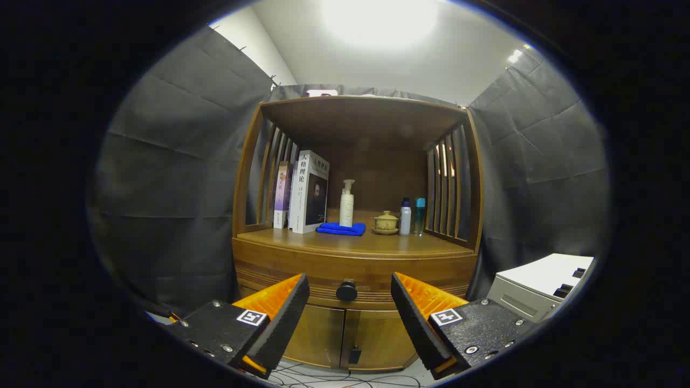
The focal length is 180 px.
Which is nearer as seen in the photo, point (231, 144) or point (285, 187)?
point (285, 187)

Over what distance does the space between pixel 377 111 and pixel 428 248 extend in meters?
0.401

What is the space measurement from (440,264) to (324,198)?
0.442 metres

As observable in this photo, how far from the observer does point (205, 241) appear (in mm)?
668

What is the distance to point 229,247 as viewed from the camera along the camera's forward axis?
80.8cm

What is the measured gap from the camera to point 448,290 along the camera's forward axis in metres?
0.281

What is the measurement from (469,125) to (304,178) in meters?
0.466

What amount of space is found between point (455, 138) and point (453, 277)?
0.416 m

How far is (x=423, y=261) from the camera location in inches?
11.45

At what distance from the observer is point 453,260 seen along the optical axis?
28.6 centimetres

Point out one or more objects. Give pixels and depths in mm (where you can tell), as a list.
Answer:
- flat roof [361, 110]: 397 mm
- teal bottle [419, 215]: 565 mm
- small dark latch [354, 354]
- drawer knob [346, 291]: 256 mm
- white pump bottle [346, 205]: 574 mm
- saucer [385, 232]: 532 mm

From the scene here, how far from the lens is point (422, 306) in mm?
84

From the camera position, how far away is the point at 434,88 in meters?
1.744

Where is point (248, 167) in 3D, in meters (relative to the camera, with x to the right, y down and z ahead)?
(-0.237, -0.088, 0.353)

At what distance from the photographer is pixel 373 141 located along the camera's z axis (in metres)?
0.615

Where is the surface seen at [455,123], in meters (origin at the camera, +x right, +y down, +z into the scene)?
(0.291, -0.246, 0.379)

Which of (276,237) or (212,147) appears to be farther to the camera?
(212,147)

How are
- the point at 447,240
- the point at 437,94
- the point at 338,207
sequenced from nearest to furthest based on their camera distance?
the point at 447,240
the point at 338,207
the point at 437,94
